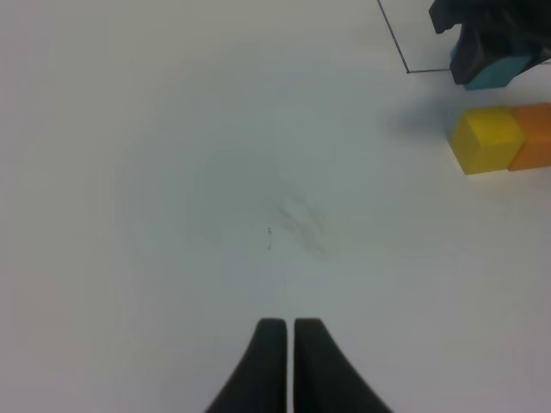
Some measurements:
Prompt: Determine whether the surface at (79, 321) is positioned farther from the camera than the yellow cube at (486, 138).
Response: No

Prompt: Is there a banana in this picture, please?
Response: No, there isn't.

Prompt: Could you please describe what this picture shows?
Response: A pale, mostly empty surface is seen from above, with a yellow block and an orange block side by side at the right, a teal-blue block by a dark gripper-like object at the top right, and dark gripper parts at the bottom edge.

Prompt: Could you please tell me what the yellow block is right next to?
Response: The yellow block is right next to an orange block.

